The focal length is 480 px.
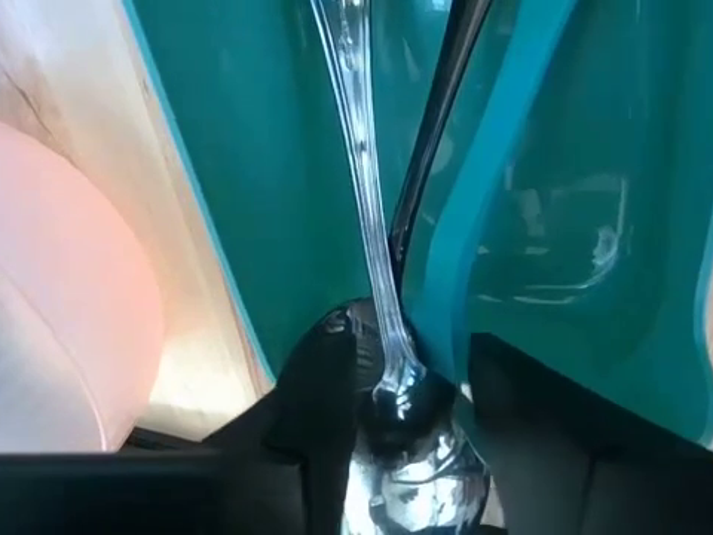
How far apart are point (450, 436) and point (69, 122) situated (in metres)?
0.18

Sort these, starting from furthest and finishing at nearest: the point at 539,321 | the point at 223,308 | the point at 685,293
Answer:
the point at 223,308 > the point at 539,321 > the point at 685,293

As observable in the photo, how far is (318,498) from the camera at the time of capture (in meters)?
0.07

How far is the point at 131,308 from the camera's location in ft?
0.60

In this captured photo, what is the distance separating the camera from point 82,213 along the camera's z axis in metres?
0.19

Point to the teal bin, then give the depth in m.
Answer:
(254, 177), 0.111 m

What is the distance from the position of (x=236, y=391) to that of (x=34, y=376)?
0.10 m

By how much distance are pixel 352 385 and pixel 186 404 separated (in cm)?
21.5

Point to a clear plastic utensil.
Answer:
[361,177]

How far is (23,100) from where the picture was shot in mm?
196

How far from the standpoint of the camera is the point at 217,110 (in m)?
0.10

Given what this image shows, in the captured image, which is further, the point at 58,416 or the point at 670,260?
the point at 58,416

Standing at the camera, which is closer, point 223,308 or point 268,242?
point 268,242

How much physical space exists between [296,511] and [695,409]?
0.09 m

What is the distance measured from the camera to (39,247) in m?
0.17

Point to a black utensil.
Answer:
(435, 134)

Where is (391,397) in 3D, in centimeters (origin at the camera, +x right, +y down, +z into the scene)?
(0.8, 2.9, 10.7)

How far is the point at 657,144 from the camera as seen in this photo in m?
0.12

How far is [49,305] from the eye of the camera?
158 mm

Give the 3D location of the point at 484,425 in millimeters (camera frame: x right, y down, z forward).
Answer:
(25, 31, 94)
